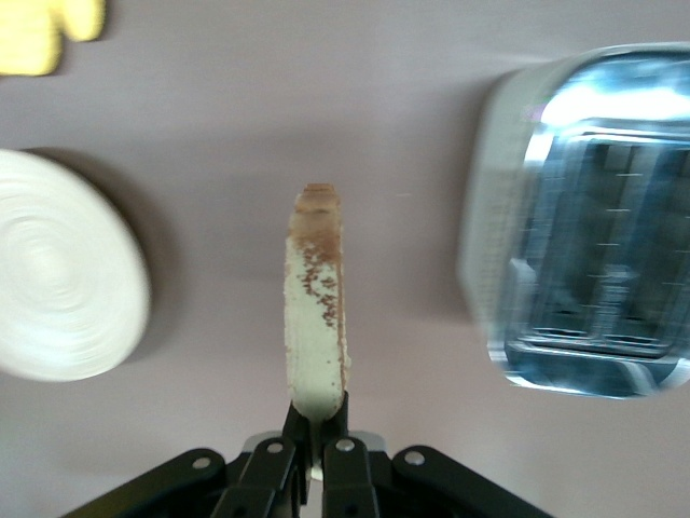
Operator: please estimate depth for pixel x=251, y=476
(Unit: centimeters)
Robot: 10.3
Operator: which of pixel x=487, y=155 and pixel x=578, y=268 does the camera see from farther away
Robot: pixel x=487, y=155
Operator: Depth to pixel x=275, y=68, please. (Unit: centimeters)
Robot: 43.6
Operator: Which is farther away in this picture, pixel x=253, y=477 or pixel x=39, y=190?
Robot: pixel x=39, y=190
